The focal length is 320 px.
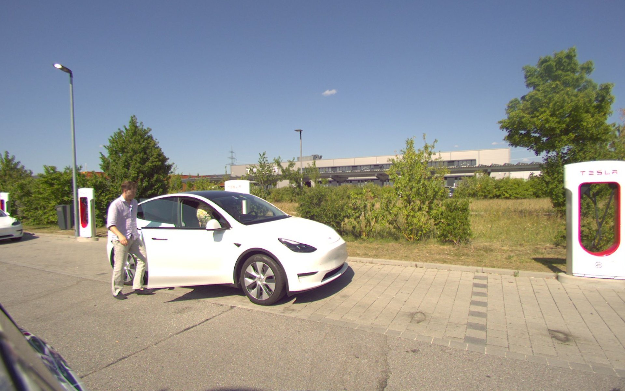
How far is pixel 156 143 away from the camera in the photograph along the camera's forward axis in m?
18.8

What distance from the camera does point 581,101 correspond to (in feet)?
29.0

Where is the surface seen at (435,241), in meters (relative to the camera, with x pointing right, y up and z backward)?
(3.25, -1.17, -8.29)

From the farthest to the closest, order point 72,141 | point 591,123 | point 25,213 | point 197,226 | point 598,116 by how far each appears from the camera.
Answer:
1. point 25,213
2. point 72,141
3. point 598,116
4. point 591,123
5. point 197,226

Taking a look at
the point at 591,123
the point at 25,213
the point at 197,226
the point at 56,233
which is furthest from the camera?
the point at 25,213

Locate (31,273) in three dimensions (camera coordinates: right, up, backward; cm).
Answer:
(-599, -167, -703)

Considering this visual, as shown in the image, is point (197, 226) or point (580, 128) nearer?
point (197, 226)

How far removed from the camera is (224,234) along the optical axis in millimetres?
4783

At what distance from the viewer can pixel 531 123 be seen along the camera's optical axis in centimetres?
995

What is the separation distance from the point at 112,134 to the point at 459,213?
60.9 feet

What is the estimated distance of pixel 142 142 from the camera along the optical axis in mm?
18917

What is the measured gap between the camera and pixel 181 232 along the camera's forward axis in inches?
182

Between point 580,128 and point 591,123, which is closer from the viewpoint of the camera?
point 591,123

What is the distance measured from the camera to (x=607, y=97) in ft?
30.3

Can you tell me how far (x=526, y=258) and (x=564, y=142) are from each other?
4970 mm

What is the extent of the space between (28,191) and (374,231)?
63.4 ft

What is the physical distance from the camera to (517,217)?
11715 millimetres

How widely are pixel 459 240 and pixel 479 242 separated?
645 millimetres

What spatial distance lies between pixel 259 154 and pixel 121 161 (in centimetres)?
1807

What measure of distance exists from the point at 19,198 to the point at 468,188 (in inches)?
1228

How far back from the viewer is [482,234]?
8.67 m

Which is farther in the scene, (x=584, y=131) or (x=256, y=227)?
(x=584, y=131)

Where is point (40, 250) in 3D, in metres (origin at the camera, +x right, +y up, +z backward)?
(-8.43, -1.72, -10.26)
